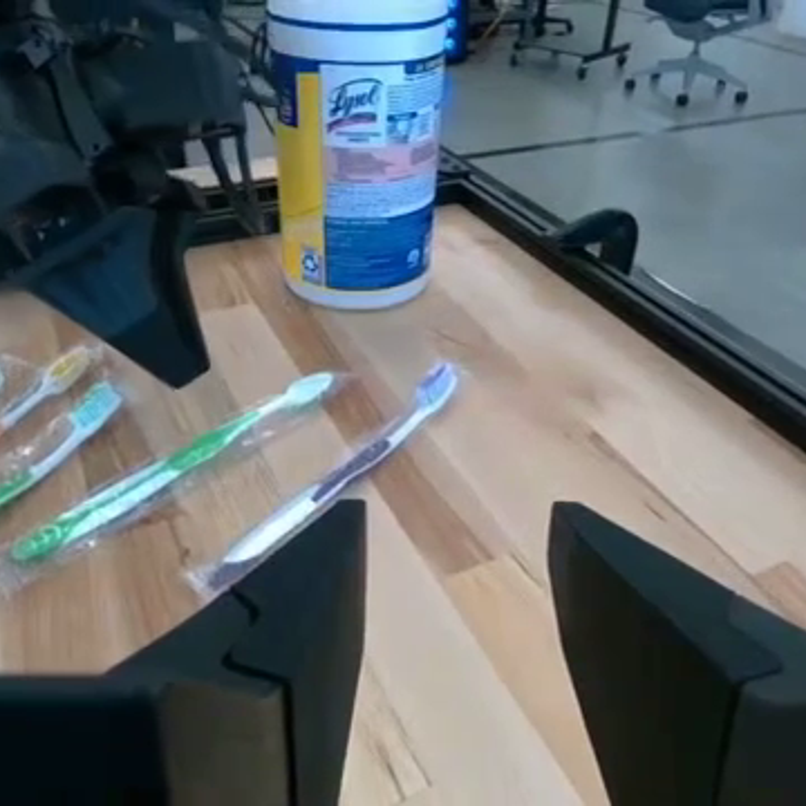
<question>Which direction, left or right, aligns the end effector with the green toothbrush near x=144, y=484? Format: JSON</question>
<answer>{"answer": "left"}</answer>
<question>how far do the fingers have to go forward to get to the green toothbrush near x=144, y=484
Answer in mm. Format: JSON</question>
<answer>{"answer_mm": 229}</answer>
